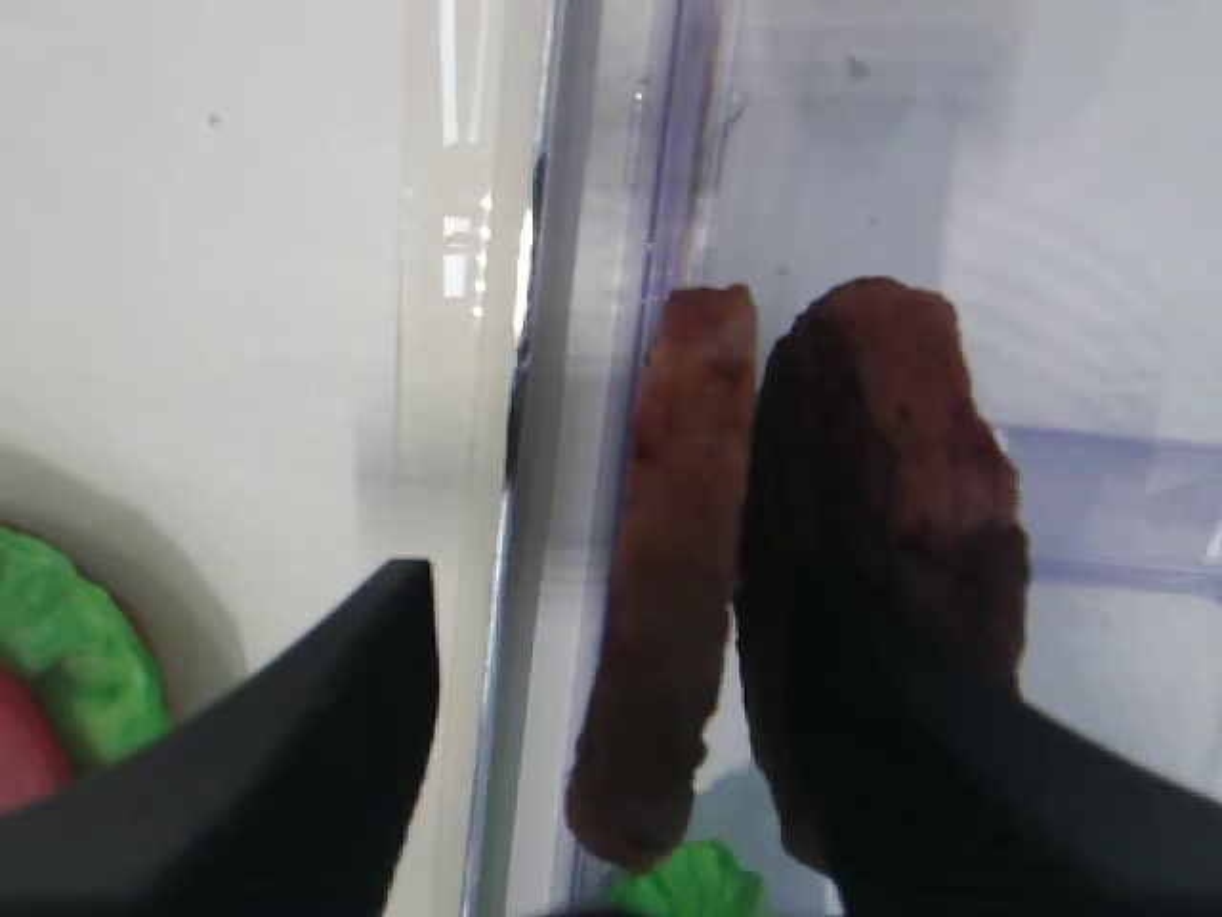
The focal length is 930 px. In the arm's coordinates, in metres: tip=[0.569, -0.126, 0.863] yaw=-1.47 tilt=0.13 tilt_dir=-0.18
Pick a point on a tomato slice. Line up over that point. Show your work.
Tomato slice: pixel (35, 768)
Spot straight below the gripper: (612, 619)
Error right in the picture ≈ -0.102 m
Error up in the picture ≈ -0.048 m
Picture right, in the arm's axes = (cos(yaw), sin(yaw)) = (cos(-1.47), sin(-1.47)) = (0.101, -0.995)
Picture up, in the arm's axes = (-sin(yaw), cos(yaw)) = (0.995, 0.101)
Move = error right × picture right + error up × picture up = -0.102 × (0.101, -0.995) + (-0.048) × (0.995, 0.101) = (-0.058, 0.097) m
New position = tip + move = (0.569, -0.126) + (-0.058, 0.097) = (0.511, -0.029) m
Distance to move = √((-0.058)² + 0.097²) = 0.113 m
Lined up before the move (within 0.02 m)? 0.113 ≥ 0.02, so no
